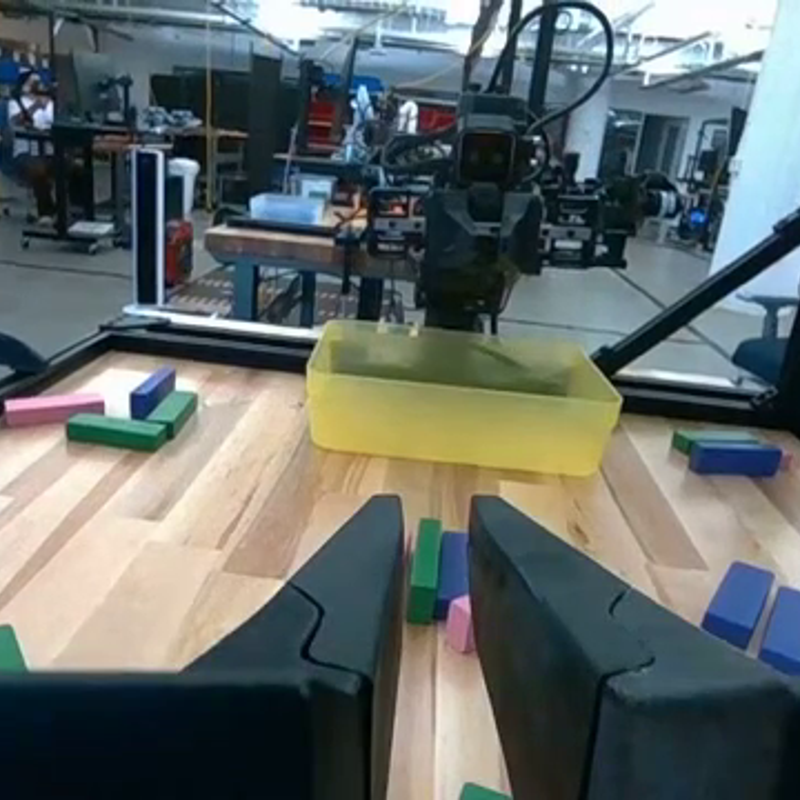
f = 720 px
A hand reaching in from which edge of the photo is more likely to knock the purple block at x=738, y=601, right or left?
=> Right.
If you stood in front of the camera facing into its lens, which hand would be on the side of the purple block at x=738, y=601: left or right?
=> Left.
